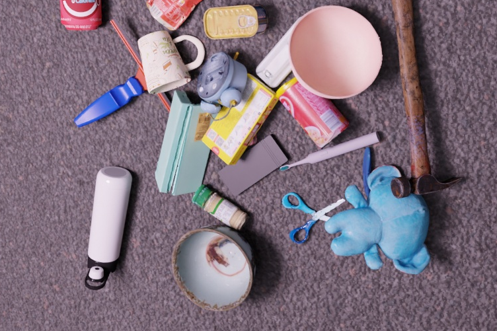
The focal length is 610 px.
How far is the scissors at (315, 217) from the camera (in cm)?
109.6
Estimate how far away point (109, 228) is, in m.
1.180
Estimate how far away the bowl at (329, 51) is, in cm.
97.9
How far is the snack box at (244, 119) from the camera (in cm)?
107.9
